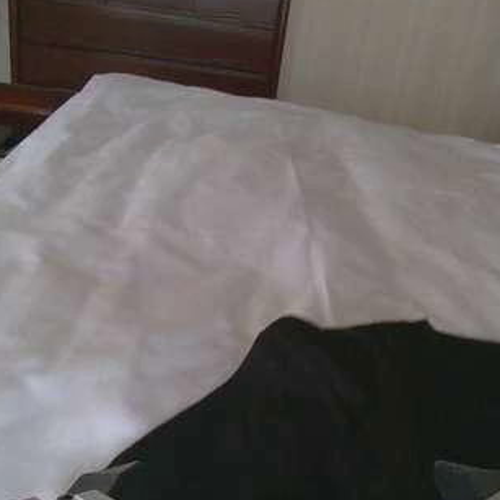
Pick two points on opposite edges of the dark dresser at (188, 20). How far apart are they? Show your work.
Physical size ~ 112.3 cm
Edge pixels: (10, 6), (284, 29)
Size in the image = sqrt((284 - 10)**2 + (29 - 6)**2) = 275 px
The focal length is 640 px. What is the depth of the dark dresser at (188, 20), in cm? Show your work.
Distance from the camera = focal length * physical size / size in the image = 640 * 112.3 / 275 = 261.4 cm
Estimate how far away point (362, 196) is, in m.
0.917
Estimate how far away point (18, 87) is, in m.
1.400
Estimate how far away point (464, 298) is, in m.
0.668
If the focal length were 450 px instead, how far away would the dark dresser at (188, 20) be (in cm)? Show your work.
Distance from the camera = focal length * physical size / size in the image = 450 * 112.3 / 275 = 183.8 cm
